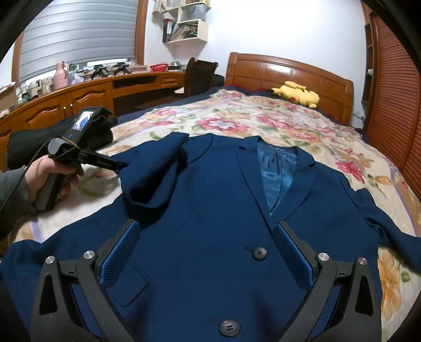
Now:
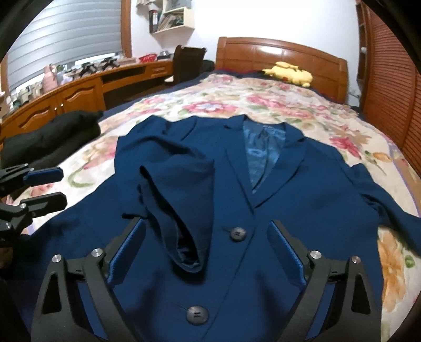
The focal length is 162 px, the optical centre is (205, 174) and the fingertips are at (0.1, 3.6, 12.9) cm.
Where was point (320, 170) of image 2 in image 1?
[328, 194]
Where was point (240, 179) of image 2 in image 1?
[257, 201]
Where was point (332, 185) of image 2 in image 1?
[339, 209]
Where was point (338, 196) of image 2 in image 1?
[344, 219]
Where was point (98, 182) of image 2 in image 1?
[112, 193]
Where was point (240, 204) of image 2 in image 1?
[260, 226]
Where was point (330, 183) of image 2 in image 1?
[337, 207]
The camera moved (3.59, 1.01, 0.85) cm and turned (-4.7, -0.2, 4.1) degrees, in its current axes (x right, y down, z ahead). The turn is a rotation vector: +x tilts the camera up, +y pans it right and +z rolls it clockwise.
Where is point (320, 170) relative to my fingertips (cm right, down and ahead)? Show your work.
Match in image 1: (328, 194)
Lens distortion: too large to triangulate
Estimated depth: about 25.2 cm
Right of the camera: about 21.7 cm
Down from the camera: about -0.8 cm
Offset = (right, down, depth) - fingertips = (21.7, -0.8, 25.2) - (0.1, 3.6, 12.9) = (21.6, -4.4, 12.3) cm
Between the fingers? no
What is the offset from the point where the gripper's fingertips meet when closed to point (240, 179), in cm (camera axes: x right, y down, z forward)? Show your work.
Match in image 1: (257, 201)
Lens distortion: too large to triangulate
Estimated depth: about 24.7 cm
Right of the camera = (x - centre x) * depth / focal length = (240 - 205) * 24.7 / 162 = 5.3 cm
Down from the camera = (y - centre y) * depth / focal length = (179 - 174) * 24.7 / 162 = 0.8 cm
Offset = (right, down, depth) - fingertips = (5.3, 0.8, 24.7) - (0.1, 3.6, 12.9) = (5.2, -2.8, 11.8) cm
Between the fingers? no
